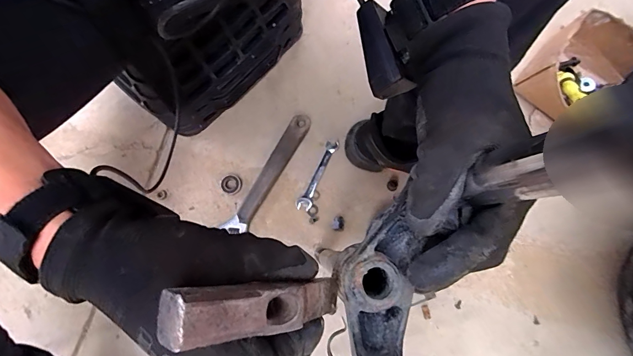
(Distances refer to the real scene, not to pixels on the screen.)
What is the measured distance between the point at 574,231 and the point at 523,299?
0.14 m

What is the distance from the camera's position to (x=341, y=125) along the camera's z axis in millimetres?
629

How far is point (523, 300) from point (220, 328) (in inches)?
22.15

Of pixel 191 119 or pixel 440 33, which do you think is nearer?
pixel 440 33

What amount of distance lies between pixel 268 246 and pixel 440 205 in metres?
0.10

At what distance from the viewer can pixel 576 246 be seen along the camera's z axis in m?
0.58

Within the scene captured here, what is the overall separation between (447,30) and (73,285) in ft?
0.81

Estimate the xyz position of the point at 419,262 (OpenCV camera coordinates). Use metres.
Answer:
(0.062, 0.051, 0.214)

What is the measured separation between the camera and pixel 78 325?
553 millimetres

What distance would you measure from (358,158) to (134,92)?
0.35 meters

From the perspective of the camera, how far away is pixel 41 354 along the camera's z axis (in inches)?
15.09

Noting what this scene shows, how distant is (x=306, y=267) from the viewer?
0.712 ft

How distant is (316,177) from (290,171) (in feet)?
0.15

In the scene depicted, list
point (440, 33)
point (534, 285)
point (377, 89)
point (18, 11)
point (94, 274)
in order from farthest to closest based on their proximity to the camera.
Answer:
1. point (534, 285)
2. point (18, 11)
3. point (377, 89)
4. point (440, 33)
5. point (94, 274)

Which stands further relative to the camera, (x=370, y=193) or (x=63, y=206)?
(x=370, y=193)

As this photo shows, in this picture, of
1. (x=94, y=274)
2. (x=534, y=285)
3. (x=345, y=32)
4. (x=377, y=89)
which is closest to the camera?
(x=94, y=274)

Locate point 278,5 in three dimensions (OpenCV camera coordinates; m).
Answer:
(-0.058, -0.262, 0.538)

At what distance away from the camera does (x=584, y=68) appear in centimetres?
64.1

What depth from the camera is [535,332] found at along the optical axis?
55.2cm

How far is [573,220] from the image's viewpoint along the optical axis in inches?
22.97

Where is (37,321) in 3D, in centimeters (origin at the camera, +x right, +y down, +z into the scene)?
(-43.9, 22.5, 55.9)

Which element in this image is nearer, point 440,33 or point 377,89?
point 440,33

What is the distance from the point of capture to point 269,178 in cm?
60.2
